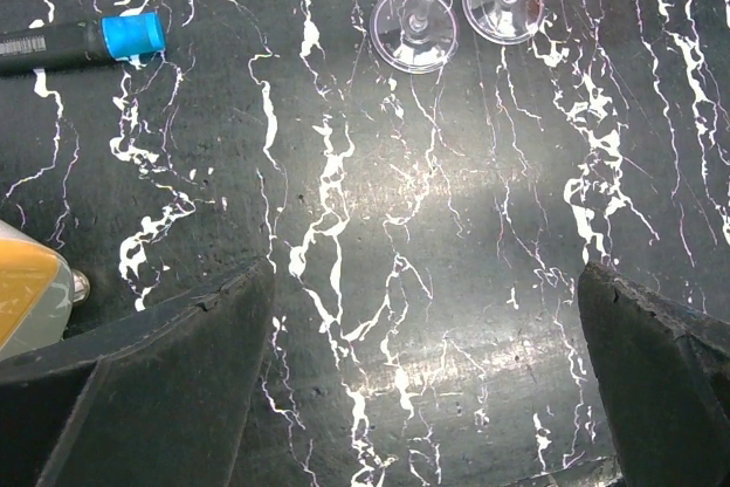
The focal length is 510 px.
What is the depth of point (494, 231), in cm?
38.4
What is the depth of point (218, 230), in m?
0.343
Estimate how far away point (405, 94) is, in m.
0.380
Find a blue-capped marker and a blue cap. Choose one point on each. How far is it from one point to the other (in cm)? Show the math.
Blue-capped marker: at (100, 41), depth ~ 32.4 cm
Blue cap: at (133, 33), depth ~ 32.9 cm
Gap across the image ~ 2.1 cm
Depth gap = 32.9 - 32.4 = 0.5 cm
Total distance = sqrt(gap across the image**2 + depth gap**2) = sqrt(2.1**2 + 0.5**2) = 2.2 cm
